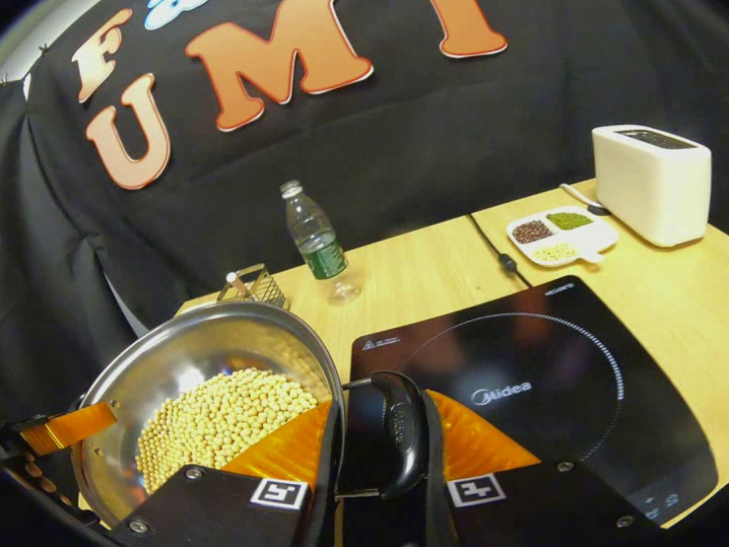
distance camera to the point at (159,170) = 0.603 metres.
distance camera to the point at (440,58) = 0.478 metres.
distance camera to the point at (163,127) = 0.539 metres.
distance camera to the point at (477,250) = 0.486 metres.
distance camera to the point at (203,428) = 0.205 metres.
